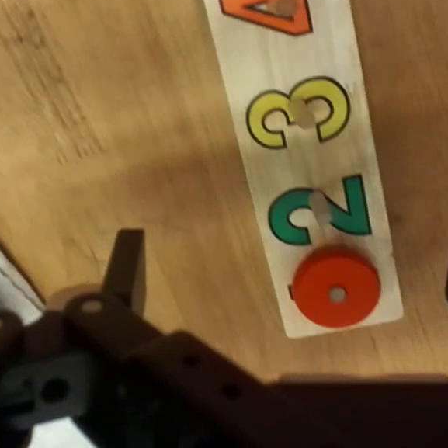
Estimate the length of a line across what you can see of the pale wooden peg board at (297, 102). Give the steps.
Real size ≈ 5.6 cm
Edge pixels: (232, 116), (366, 89)
Size in the image = √((366 − 232)² + (116 − 89)²) = 137 px
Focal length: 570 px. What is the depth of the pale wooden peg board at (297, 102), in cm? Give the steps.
Depth = focal length × real size / size in the image = 570 × 5.6 / 137 = 23.3 cm
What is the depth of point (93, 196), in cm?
26.0
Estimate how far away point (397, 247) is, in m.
0.256
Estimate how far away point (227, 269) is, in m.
0.266
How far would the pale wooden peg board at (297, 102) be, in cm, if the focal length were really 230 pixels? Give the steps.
Depth = focal length × real size / size in the image = 230 × 5.6 / 137 = 9.4 cm
